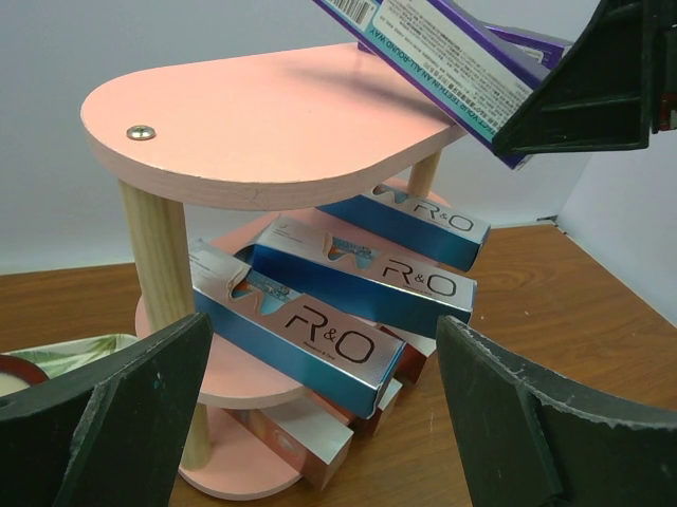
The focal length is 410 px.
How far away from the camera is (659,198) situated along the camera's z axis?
77.7 centimetres

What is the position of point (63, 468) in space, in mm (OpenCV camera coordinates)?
(-48, 36, 69)

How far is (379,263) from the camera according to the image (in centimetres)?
35.1

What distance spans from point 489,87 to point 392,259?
159mm

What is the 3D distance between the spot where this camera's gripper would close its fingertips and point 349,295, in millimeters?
196

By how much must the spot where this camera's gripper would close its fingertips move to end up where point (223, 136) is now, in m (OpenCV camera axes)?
(-0.053, -0.085, 0.060)

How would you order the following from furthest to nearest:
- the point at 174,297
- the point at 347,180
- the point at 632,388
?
the point at 632,388
the point at 174,297
the point at 347,180

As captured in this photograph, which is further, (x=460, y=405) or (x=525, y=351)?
(x=525, y=351)

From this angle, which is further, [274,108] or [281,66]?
[281,66]

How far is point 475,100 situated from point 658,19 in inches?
3.98

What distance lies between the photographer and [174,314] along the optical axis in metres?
0.255

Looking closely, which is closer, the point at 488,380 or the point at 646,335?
the point at 488,380

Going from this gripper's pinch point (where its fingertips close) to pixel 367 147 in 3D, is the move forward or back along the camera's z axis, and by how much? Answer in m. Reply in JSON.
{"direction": "forward", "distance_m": 0.074}

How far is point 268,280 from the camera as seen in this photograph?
0.320 metres

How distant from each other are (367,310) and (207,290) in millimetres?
129

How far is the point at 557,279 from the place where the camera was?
30.41 inches

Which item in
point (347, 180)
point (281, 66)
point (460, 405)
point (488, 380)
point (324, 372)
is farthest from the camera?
point (281, 66)

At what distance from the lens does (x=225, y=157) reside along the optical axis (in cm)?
19.1

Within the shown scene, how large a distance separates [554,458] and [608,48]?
199 mm

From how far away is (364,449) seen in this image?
18.19 inches

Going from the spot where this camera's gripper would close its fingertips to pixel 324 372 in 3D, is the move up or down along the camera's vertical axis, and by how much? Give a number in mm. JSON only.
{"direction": "down", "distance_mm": 51}

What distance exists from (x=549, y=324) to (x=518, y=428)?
0.667 metres

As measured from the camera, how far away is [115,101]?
0.733 feet

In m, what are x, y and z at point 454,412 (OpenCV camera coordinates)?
(0.033, 0.047, 0.125)

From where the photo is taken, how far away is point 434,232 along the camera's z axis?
1.358 feet

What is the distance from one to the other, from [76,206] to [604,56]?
657mm

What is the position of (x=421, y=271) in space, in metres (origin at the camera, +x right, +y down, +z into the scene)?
(0.064, 0.013, 0.349)
